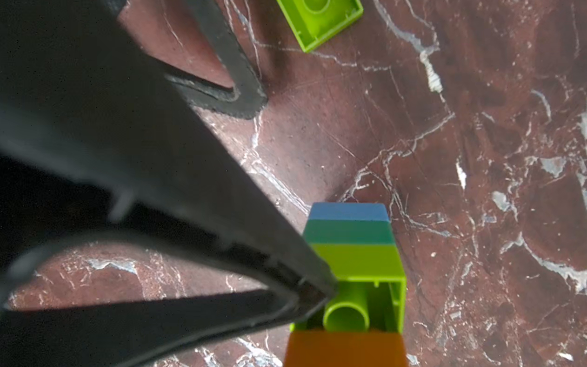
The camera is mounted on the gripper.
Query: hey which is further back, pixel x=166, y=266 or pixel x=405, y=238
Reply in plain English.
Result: Between pixel x=166, y=266 and pixel x=405, y=238, the one lying at greater depth is pixel x=166, y=266.
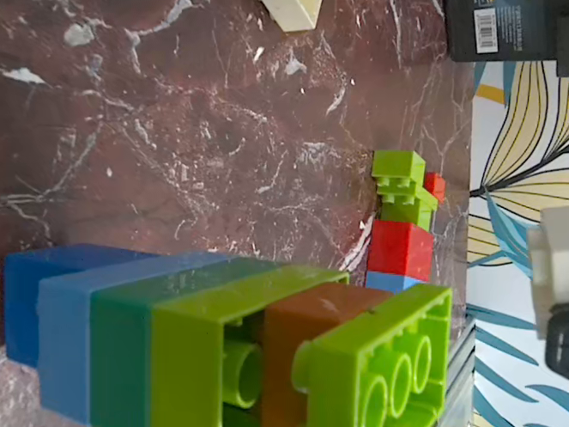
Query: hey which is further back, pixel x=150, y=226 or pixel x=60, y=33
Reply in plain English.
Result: Between pixel x=150, y=226 and pixel x=60, y=33, the one lying at greater depth is pixel x=150, y=226.
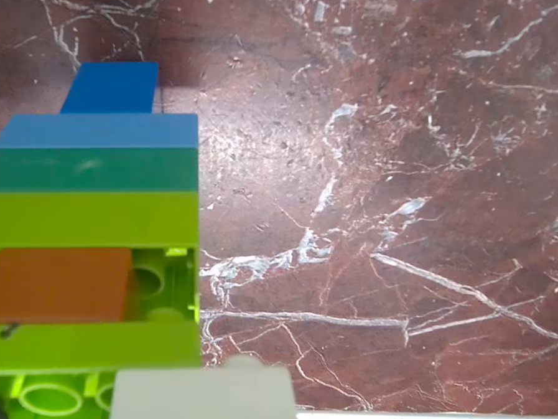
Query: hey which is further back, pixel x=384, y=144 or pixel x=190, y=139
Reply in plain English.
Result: Between pixel x=384, y=144 and pixel x=190, y=139, the one lying at greater depth is pixel x=384, y=144.
